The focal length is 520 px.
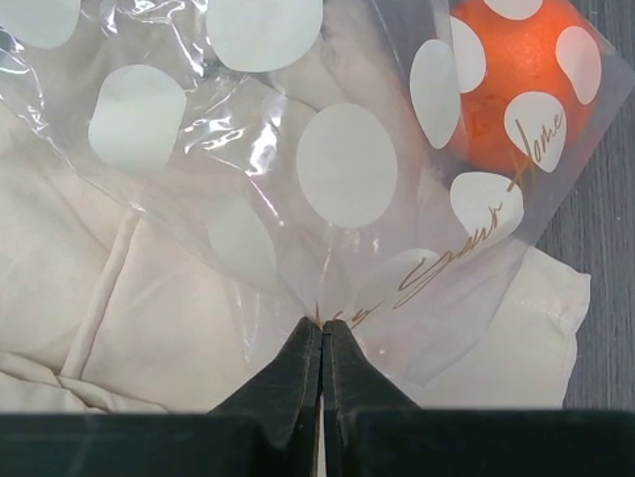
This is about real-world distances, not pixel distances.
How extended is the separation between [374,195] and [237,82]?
0.042m

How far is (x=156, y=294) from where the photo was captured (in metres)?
0.212

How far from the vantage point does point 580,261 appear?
265mm

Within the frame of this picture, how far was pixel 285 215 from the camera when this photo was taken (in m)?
0.127

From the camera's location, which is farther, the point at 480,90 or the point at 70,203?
the point at 70,203

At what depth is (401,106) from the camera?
0.435 ft

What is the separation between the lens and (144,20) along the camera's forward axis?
0.125m

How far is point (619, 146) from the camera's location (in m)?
0.279

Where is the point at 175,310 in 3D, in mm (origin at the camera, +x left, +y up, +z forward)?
(58, -30, 213)

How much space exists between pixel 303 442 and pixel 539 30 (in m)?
0.172

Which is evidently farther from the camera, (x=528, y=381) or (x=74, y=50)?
(x=528, y=381)

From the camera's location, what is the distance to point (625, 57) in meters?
0.288

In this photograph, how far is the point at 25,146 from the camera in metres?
0.209

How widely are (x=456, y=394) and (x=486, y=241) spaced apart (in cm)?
9.7

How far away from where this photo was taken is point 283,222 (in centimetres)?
12.8

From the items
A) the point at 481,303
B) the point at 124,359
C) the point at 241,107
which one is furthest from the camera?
the point at 481,303

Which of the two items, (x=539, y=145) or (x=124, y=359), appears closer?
(x=539, y=145)

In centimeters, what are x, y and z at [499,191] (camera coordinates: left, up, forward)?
(-5.6, 1.4, 15.9)

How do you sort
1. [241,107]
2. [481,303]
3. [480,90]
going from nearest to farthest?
[241,107] < [480,90] < [481,303]

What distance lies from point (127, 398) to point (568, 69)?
20.7cm

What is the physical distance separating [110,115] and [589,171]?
0.798 feet

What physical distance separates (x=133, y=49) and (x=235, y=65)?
26 mm

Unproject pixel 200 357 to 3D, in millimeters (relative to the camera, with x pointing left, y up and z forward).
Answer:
(48, -49, 213)
